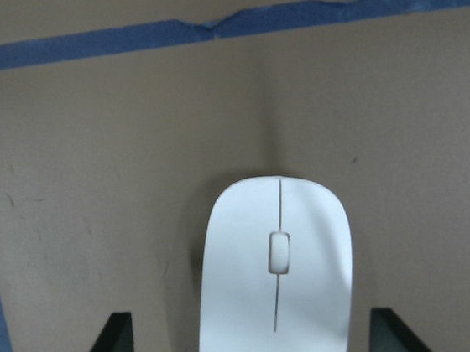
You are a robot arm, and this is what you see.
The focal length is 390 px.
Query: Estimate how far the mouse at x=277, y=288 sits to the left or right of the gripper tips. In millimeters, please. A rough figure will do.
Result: Right 10 millimeters
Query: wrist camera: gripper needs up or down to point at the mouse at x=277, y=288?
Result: Up
